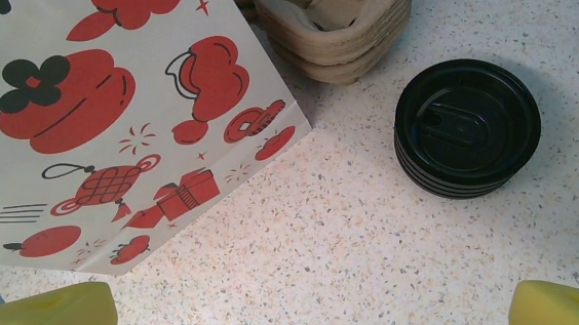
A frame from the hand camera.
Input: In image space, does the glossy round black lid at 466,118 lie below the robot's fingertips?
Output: no
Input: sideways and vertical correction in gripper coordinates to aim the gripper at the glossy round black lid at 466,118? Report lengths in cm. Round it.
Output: 11 centimetres right, 3 centimetres down
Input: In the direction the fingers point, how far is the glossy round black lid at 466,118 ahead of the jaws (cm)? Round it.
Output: 19 centimetres
